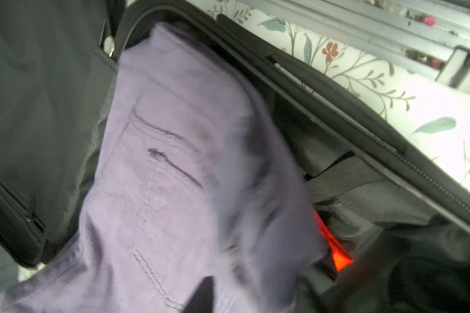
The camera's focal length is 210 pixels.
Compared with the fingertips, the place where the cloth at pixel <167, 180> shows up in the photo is higher.
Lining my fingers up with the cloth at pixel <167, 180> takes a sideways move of 7.2 cm left.
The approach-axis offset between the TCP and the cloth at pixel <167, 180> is 9.3 cm.
